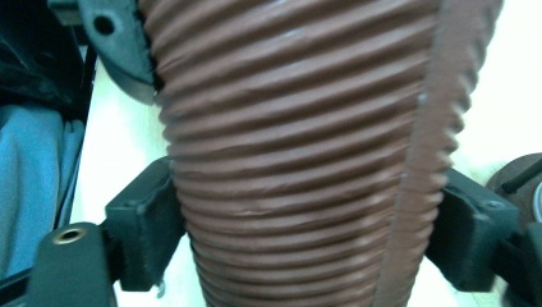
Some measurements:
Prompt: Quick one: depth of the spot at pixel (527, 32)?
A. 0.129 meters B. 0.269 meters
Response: B

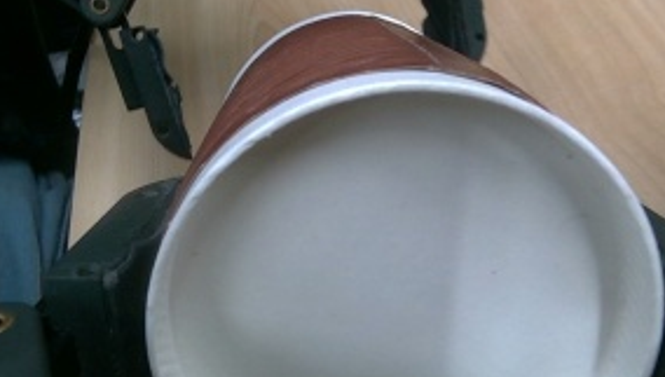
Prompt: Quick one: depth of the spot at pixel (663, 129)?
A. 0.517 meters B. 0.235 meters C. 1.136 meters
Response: B

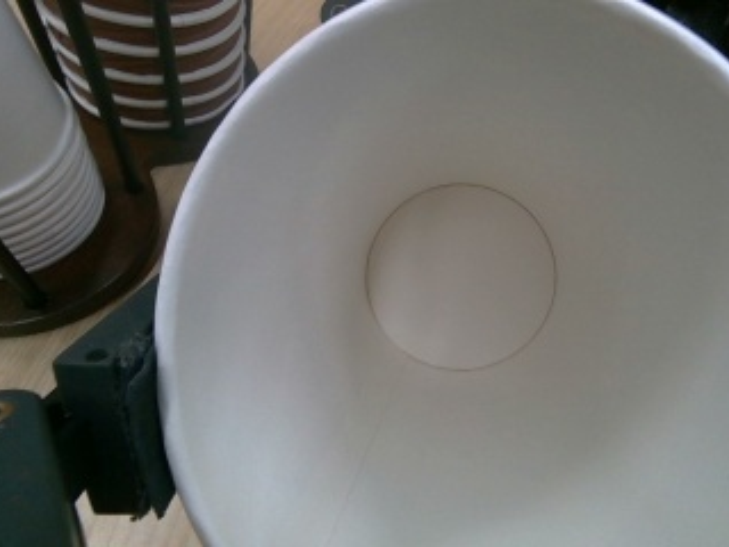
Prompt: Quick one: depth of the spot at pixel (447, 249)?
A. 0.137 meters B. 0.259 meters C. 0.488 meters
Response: A

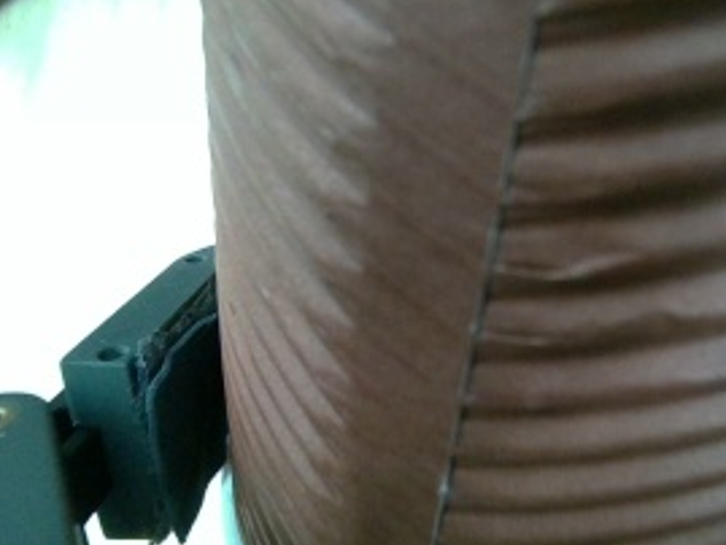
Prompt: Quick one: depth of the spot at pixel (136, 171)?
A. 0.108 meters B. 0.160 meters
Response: B

